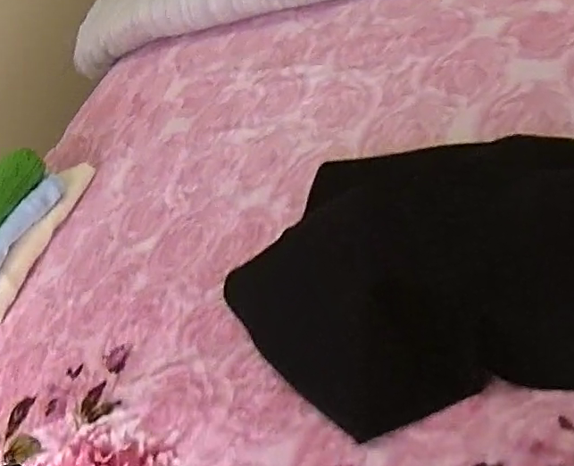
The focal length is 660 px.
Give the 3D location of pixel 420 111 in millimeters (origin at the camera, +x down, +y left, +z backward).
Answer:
(-154, -160, -819)

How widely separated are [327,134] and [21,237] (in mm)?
521

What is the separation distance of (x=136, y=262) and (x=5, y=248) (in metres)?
0.259

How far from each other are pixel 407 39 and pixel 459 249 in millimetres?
457

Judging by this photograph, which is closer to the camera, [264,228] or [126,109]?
[264,228]

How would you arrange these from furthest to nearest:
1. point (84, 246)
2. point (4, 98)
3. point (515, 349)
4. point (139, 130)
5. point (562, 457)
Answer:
point (4, 98) > point (139, 130) > point (84, 246) > point (515, 349) > point (562, 457)

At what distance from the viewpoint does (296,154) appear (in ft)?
2.917

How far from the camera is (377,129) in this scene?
2.739ft

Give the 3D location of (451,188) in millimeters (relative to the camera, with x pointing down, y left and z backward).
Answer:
(-46, -162, -662)

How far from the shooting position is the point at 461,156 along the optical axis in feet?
2.331

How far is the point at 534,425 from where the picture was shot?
18.44 inches

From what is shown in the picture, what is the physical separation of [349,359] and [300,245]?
0.165 metres

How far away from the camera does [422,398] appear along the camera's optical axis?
0.517 m

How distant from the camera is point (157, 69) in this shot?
132.7cm

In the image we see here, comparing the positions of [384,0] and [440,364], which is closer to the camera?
[440,364]

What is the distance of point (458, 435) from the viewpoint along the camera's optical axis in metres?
0.496

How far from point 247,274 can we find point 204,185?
266mm

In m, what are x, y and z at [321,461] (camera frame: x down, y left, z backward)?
(0.191, -0.026, -0.544)

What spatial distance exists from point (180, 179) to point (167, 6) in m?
0.490

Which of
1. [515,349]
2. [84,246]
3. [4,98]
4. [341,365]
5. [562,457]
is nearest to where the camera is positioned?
[562,457]

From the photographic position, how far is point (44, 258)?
3.475 feet

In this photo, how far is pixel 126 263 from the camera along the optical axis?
0.923m

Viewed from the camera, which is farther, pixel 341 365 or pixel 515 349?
pixel 341 365
